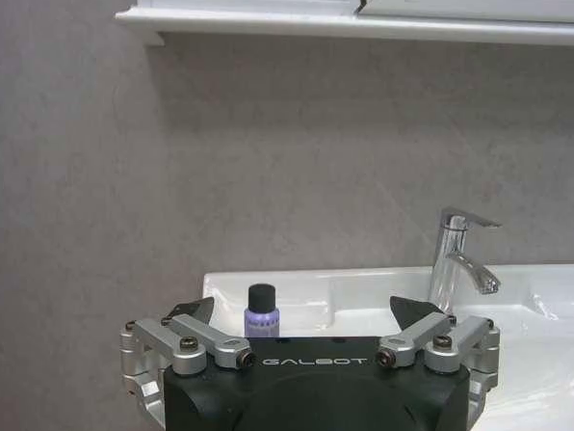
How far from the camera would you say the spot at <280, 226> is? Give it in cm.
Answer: Its depth is about 65.4 cm.
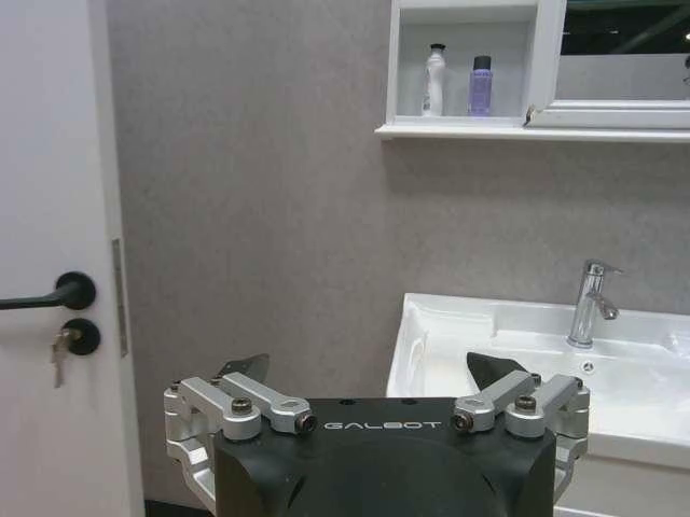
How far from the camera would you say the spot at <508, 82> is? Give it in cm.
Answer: Its depth is about 92.5 cm.
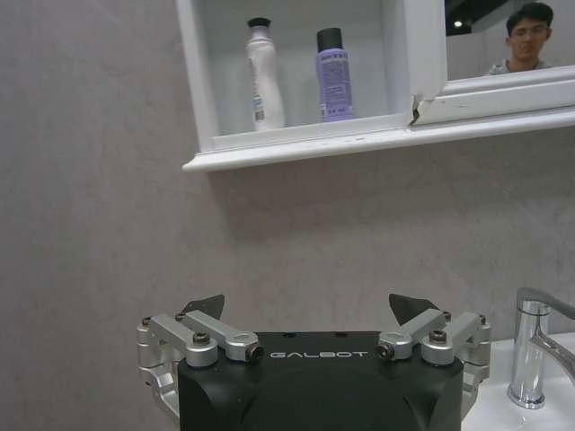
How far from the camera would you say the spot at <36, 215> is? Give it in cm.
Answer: Its depth is about 57.9 cm.
